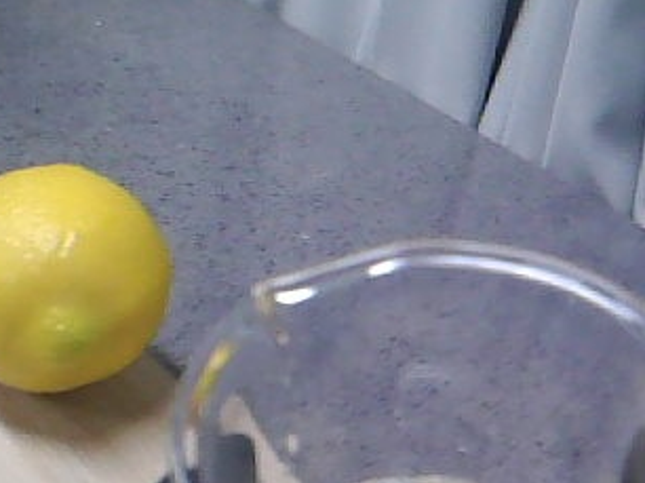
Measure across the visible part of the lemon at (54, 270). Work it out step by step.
Actual span: about 6.8 cm
Opposite edges: (54, 165), (54, 391)
Span in the image = 391 - 165 = 226 px
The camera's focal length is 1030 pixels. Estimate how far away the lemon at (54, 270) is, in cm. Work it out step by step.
Distance from the camera = focal length * actual span / span in the image = 1030 * 6.8 / 226 = 31.0 cm
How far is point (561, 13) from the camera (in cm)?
59.4
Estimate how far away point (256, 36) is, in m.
0.694
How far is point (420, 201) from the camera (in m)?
0.550
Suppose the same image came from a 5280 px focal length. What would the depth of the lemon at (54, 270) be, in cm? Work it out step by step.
Distance from the camera = focal length * actual span / span in the image = 5280 * 6.8 / 226 = 158.9 cm
